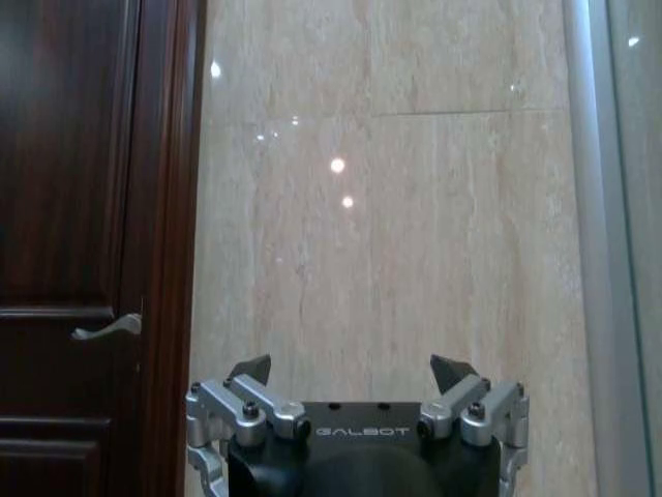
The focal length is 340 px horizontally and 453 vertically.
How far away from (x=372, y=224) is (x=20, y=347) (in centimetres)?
65.2

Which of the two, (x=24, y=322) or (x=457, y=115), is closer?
(x=457, y=115)

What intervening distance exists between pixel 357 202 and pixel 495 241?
7.39 inches

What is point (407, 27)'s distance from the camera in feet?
1.598

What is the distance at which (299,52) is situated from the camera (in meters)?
0.499

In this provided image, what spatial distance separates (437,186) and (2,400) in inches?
30.93

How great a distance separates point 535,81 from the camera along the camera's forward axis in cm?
46.0

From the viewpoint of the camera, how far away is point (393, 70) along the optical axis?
48.2 cm

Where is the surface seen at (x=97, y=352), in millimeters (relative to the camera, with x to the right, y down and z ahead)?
(-413, 127, 582)

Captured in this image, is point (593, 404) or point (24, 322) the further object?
point (24, 322)

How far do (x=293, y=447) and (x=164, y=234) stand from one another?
1.387 ft

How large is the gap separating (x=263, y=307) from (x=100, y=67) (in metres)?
0.513

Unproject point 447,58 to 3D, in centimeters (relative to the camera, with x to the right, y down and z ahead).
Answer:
(16.2, -21.0, 47.6)

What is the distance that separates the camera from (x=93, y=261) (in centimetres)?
60.3

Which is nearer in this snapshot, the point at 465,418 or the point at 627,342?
the point at 465,418

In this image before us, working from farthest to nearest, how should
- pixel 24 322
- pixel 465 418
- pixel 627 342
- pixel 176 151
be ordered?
pixel 24 322 > pixel 176 151 > pixel 627 342 > pixel 465 418

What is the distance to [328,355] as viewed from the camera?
0.446m

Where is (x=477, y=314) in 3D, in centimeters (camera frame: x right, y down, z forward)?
(18.6, 5.7, 43.3)

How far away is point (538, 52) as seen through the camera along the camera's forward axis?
18.27 inches

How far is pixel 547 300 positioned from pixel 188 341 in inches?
18.76

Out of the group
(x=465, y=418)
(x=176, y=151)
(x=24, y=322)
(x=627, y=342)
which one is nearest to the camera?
(x=465, y=418)

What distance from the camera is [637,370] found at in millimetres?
373

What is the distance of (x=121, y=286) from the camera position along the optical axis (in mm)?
592
